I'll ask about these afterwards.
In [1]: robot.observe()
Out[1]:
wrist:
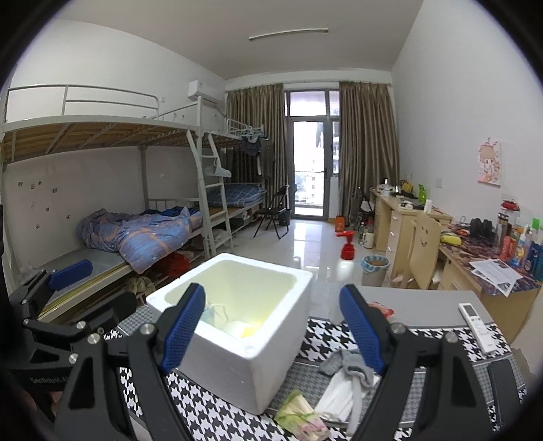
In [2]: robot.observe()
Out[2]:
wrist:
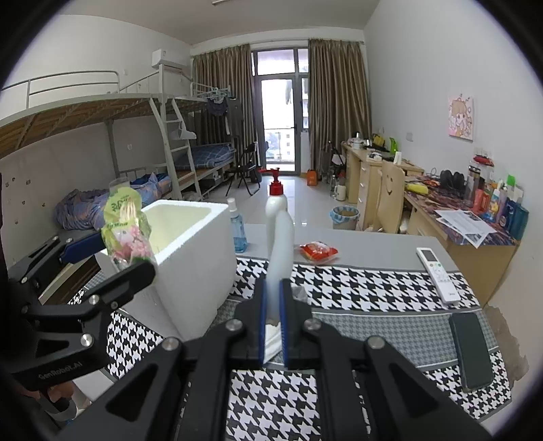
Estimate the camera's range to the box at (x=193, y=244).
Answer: Around 0.8 feet.
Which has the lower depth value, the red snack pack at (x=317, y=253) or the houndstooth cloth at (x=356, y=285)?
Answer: The houndstooth cloth.
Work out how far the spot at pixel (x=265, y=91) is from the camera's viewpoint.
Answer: Around 10.9 feet.
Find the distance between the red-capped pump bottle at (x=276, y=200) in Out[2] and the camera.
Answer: Around 1.3 feet.
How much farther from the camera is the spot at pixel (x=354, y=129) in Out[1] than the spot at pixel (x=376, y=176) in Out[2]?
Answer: 5.3 feet.
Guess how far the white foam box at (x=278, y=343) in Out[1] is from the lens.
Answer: Around 0.7 feet.
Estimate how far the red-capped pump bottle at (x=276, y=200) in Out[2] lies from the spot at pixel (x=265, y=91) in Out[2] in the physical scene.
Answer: Around 12.9 feet.
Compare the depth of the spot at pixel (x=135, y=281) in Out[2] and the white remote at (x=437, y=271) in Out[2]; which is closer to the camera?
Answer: The spot at pixel (x=135, y=281) in Out[2].
